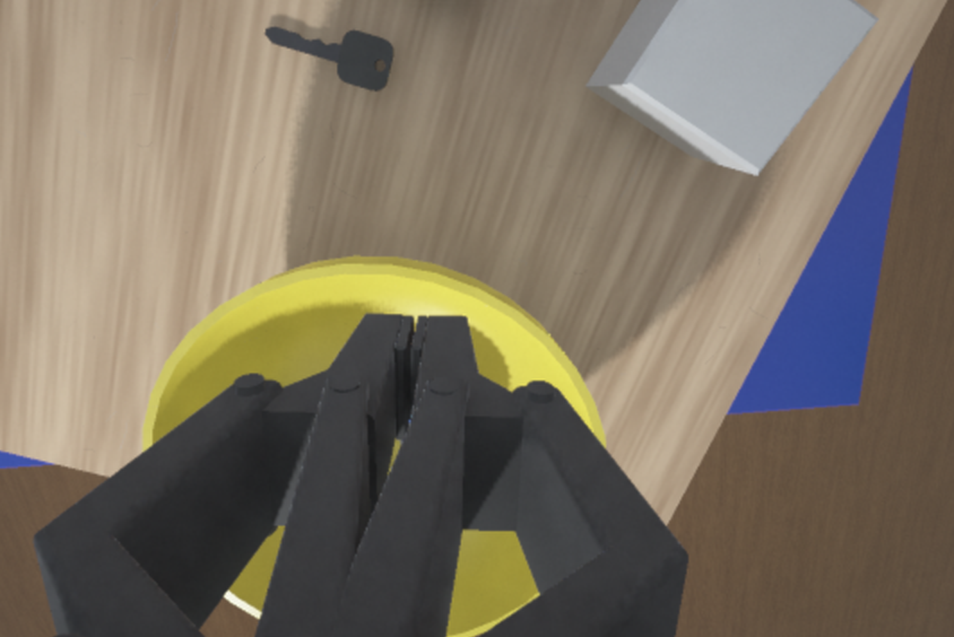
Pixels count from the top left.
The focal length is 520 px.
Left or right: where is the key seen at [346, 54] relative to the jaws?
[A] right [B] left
B
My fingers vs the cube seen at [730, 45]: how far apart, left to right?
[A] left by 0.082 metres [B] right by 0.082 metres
B
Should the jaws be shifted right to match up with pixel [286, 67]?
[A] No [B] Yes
A
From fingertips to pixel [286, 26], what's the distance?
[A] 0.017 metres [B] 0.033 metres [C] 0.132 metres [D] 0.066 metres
C
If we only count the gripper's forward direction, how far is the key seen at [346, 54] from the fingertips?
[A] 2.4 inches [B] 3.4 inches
B
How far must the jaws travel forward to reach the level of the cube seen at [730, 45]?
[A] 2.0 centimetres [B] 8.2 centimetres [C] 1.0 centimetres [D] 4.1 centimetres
D
